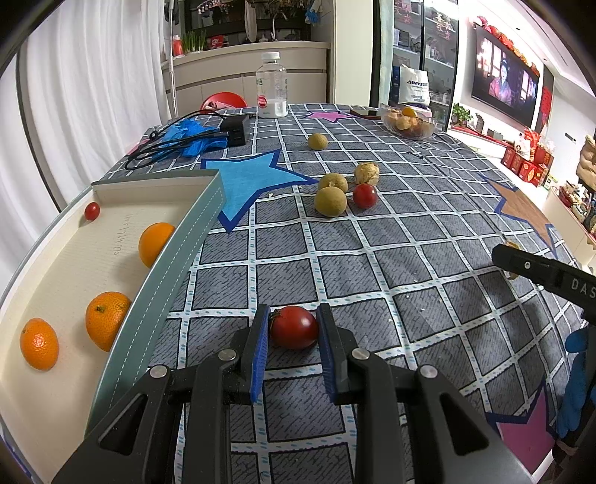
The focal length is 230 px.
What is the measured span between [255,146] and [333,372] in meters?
0.323

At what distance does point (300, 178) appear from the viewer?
235 mm

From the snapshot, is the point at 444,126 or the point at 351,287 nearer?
the point at 351,287

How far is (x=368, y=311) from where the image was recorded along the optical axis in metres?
0.129

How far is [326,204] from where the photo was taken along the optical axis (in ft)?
0.589

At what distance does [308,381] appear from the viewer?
0.103 meters

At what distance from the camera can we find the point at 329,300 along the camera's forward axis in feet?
0.446

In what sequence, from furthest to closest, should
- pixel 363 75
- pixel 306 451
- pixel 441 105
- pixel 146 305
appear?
pixel 441 105
pixel 363 75
pixel 146 305
pixel 306 451

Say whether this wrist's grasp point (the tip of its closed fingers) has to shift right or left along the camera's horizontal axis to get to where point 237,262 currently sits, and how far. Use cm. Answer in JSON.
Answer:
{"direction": "left", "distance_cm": 3.9}

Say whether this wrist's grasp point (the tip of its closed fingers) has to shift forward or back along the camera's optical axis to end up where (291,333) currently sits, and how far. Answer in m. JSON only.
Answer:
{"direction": "back", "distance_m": 0.026}

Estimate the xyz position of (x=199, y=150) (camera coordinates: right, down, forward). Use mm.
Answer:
(-138, -155, 295)

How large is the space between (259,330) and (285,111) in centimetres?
50.1

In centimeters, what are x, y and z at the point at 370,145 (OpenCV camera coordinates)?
(12.2, -17.0, 31.5)

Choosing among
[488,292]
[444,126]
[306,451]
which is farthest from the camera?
[444,126]

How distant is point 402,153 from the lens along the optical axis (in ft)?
0.988

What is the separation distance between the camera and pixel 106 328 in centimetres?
8.8

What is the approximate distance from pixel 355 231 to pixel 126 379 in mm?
186

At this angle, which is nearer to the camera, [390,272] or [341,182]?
[390,272]

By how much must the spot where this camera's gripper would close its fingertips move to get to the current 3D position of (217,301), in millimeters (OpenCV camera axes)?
(-47, -5, 6)

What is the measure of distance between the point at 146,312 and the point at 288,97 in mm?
1623

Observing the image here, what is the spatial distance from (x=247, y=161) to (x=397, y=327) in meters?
0.253

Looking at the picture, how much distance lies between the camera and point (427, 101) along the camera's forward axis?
1269 mm

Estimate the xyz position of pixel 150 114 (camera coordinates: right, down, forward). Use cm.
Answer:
(-88.6, -87.4, 102.9)

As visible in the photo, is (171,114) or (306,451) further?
(171,114)

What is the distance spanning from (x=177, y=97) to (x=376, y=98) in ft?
4.448

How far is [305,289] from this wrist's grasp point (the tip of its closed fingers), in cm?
1.9

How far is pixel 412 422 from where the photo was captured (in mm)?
53
